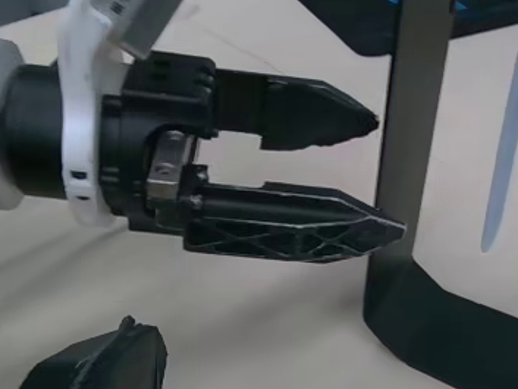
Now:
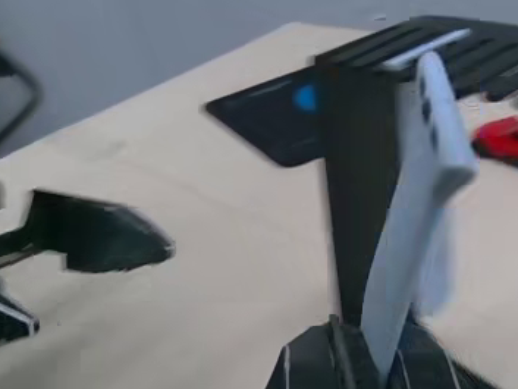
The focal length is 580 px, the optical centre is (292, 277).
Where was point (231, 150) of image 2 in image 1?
[310, 31]
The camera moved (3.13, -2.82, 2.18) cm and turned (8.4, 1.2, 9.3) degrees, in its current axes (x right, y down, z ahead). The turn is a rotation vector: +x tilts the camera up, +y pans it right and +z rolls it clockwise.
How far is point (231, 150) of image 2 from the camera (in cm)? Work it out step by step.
Same point in image 1: (310, 31)
Lens distortion: small
Corrected for the turn = (310, 31) rotated by (-8.4, -1.2, -9.3) degrees = (266, 127)
Parallax in x = 266 − 231 = 35 px
Pixels from centre = 266 − 292 = -26 px
Depth = (focal length × move right − pixels from centre × move ahead) / parallax = (580 × 3.13 − (-26) × 2.18) / 35 = (1815.4 − (-56.68)) / 35 = 1872.08 / 35 = 53.5 cm
